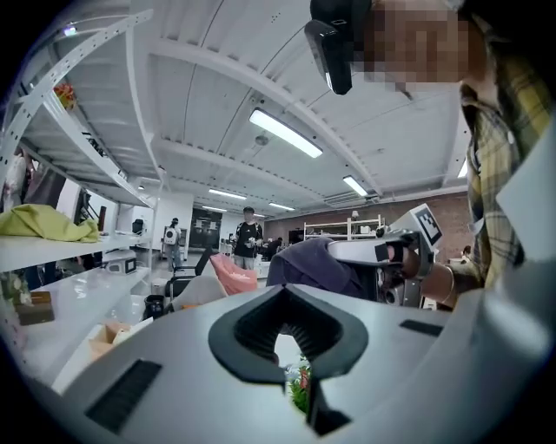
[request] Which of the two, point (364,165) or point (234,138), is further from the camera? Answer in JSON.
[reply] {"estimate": "point (364,165)"}
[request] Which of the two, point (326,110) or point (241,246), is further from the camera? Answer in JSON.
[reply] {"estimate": "point (241,246)"}
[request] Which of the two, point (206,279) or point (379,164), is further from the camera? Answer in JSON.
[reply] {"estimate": "point (379,164)"}
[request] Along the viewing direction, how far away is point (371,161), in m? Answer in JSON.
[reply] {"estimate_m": 2.36}
